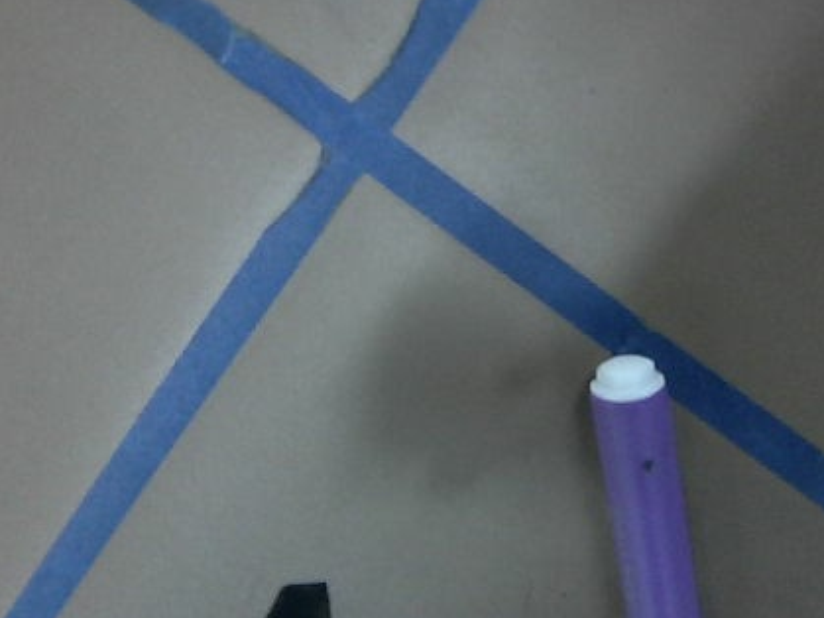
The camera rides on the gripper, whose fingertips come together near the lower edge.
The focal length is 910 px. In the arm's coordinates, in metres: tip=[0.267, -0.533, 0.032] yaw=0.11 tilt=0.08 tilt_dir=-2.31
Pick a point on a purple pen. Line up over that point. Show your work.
Purple pen: at (630, 398)
Going straight down, the gripper lands at: (593, 504)
Gap right in the picture ≈ 0.008 m
Gap up in the picture ≈ 0.028 m
Picture right, in the arm's axes = (cos(yaw), sin(yaw)) = (cos(0.11), sin(0.11)) = (0.994, 0.110)
Picture up, in the arm's axes = (-sin(yaw), cos(yaw)) = (-0.110, 0.994)
Move = gap right · picture right + gap up · picture up = 0.008 · (0.994, 0.110) + 0.028 · (-0.110, 0.994) = (0.005, 0.029) m
Goal = tip + move = (0.267, -0.533) + (0.005, 0.029) = (0.272, -0.504) m
Length of the move = √(0.005² + 0.029²) = 0.029 m
Lined up before moving (within 0.02 m)? 0.029 ≥ 0.02, so no
